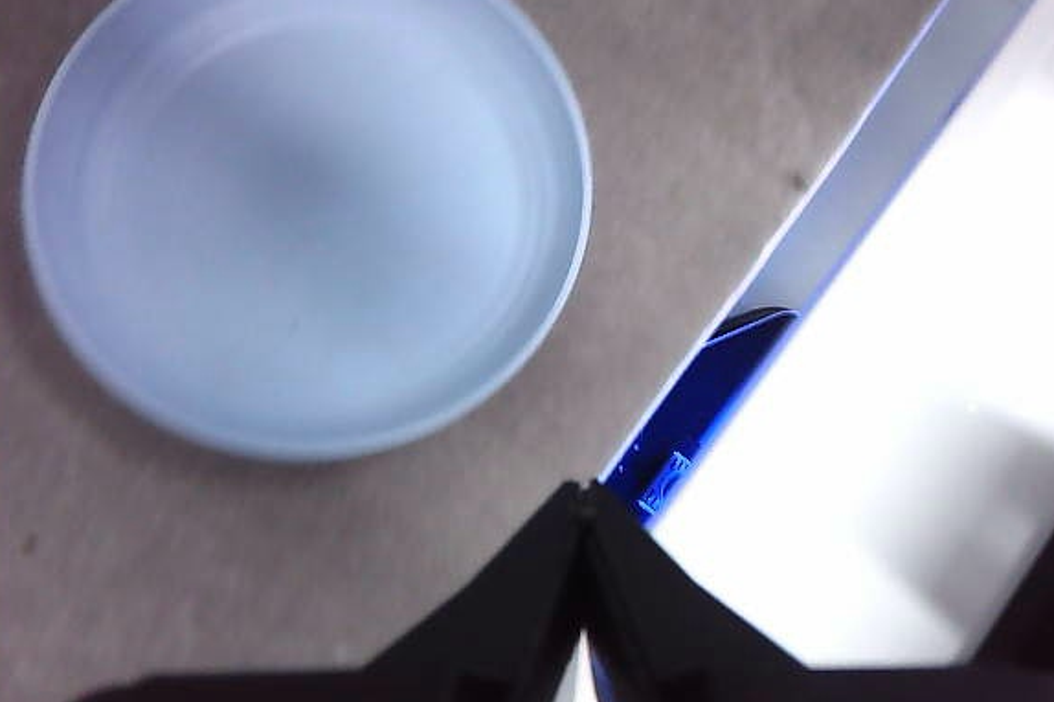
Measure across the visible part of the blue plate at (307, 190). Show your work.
True size ≈ 20.2 cm
Opposite edges: (22, 192), (590, 192)
Apparent size = 590 − 22 = 568 px
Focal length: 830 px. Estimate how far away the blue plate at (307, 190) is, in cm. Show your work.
Distance = focal length × true size / apparent size = 830 × 20.2 / 568 = 29.5 cm
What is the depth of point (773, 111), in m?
0.35
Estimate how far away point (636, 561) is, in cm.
10.1
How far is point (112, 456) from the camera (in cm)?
30.9
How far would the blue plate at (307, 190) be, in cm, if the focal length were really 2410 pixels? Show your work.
Distance = focal length × true size / apparent size = 2410 × 20.2 / 568 = 85.7 cm
